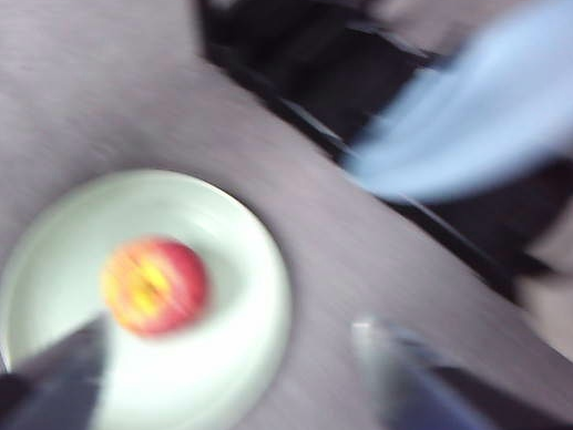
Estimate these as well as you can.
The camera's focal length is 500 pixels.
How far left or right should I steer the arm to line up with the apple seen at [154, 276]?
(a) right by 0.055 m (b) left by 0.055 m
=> (b) left by 0.055 m
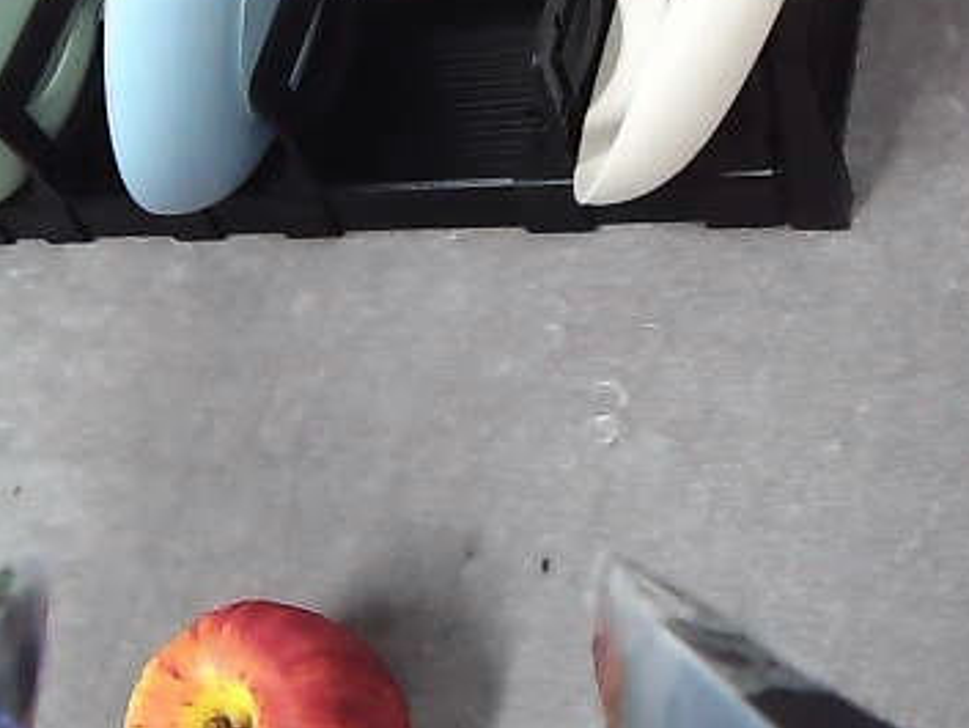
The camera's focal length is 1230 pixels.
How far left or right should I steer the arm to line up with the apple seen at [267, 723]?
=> Left by 0.013 m.
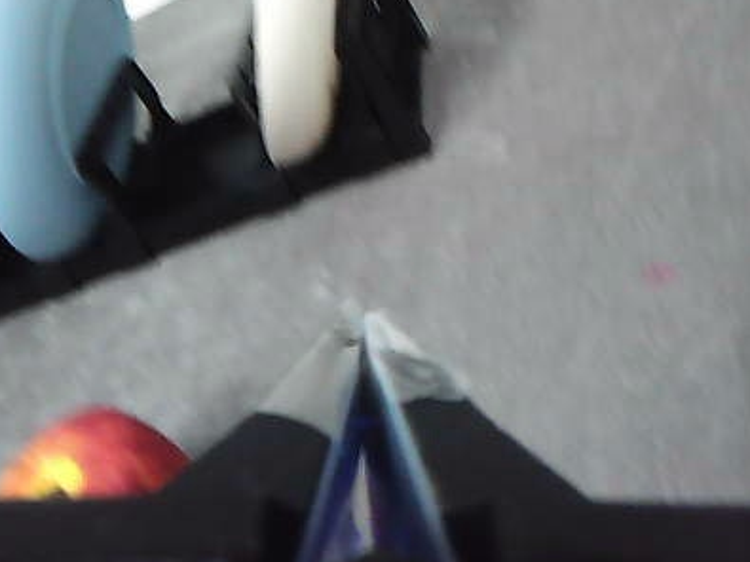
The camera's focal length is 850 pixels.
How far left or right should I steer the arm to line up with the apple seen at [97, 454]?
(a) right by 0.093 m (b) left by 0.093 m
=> (b) left by 0.093 m
